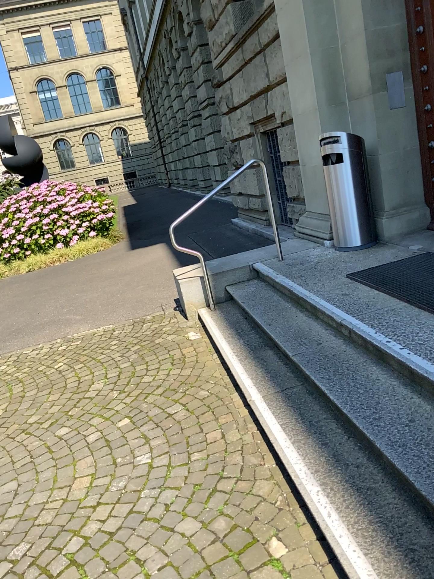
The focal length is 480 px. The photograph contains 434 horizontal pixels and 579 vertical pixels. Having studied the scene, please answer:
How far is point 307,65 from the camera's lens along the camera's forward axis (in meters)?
4.53

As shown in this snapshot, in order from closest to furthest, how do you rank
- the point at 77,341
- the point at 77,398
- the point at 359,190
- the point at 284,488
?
the point at 284,488
the point at 77,398
the point at 359,190
the point at 77,341

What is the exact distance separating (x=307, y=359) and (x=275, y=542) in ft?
3.80

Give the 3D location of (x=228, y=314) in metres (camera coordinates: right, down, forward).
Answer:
(0.11, 0.28, 4.24)

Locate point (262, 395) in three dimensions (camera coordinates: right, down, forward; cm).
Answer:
(27, 65, 280)

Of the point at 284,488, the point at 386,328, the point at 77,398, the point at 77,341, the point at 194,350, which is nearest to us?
the point at 284,488

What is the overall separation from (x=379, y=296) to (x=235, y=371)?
1073 mm

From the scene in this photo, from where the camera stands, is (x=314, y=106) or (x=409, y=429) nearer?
(x=409, y=429)

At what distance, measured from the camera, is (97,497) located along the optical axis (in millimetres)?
2385

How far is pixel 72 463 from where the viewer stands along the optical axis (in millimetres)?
2727

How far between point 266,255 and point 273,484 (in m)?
3.01

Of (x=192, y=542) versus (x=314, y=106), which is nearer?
(x=192, y=542)

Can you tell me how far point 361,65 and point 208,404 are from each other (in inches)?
125

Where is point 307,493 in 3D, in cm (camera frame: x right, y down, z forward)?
(38, 87, 200)

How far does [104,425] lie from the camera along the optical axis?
3076 millimetres

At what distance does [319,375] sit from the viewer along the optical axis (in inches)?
105

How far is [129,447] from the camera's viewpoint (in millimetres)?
2768

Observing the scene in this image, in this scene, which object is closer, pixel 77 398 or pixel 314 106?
pixel 77 398

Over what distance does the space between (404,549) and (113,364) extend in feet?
9.37

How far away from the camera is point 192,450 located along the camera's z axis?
2619 mm

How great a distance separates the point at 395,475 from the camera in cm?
196

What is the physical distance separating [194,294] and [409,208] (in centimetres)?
214

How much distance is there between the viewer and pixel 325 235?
4.86 meters
